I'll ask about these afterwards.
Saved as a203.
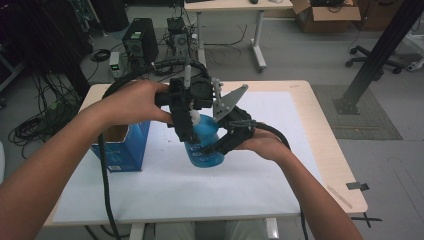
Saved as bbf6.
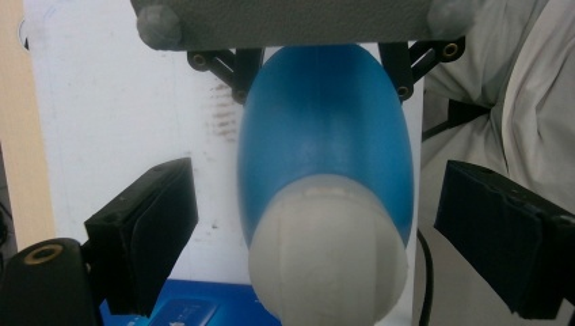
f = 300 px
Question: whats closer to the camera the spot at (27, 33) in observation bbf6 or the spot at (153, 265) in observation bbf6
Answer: That would be the spot at (153, 265) in observation bbf6.

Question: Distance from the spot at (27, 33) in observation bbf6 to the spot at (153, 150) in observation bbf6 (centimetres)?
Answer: They're about 23.0 centimetres apart.

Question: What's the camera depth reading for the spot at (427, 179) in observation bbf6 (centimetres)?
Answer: 47.6 centimetres.

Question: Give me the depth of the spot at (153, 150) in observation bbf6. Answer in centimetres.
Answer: 38.9 centimetres, roughly.

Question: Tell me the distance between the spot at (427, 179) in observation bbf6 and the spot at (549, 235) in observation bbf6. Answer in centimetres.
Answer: That's roughly 43.6 centimetres.

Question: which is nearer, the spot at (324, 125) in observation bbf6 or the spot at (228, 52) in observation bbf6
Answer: The spot at (324, 125) in observation bbf6 is the nearer one.

